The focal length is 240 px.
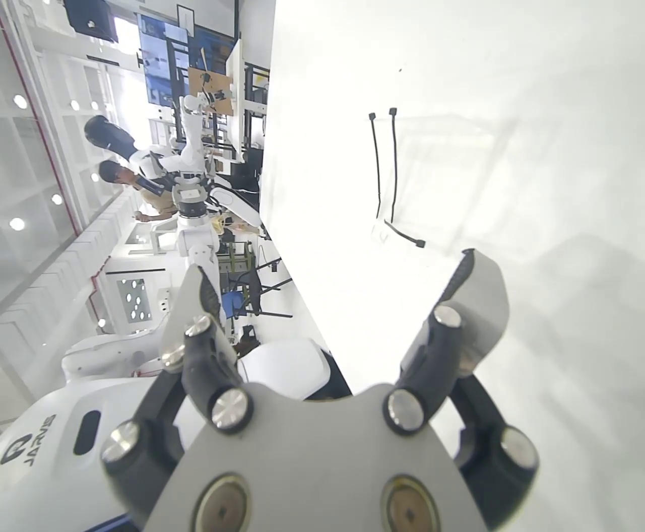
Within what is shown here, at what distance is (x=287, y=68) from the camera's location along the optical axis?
0.48 m

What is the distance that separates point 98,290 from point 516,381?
635.2cm

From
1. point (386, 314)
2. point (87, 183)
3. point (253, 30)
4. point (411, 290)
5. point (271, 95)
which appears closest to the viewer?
point (411, 290)

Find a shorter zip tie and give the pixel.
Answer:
[403, 234]

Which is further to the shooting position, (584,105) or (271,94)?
(271,94)

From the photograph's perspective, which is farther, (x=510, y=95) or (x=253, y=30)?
(x=253, y=30)

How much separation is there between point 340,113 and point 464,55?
173 mm

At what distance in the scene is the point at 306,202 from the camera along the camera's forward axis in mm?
424

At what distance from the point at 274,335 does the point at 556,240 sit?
12.005 ft

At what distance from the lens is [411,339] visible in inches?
8.20

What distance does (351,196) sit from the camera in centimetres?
28.9

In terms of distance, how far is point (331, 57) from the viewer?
12.41 inches

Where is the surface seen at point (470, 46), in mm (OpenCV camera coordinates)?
(99, -141, 153)

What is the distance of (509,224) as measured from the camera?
0.449ft

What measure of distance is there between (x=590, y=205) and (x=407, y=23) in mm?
208

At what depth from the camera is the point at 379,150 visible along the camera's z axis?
9.43 inches

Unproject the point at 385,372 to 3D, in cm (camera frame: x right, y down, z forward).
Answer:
(6.5, 12.5, 24.2)

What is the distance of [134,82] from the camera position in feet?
13.30
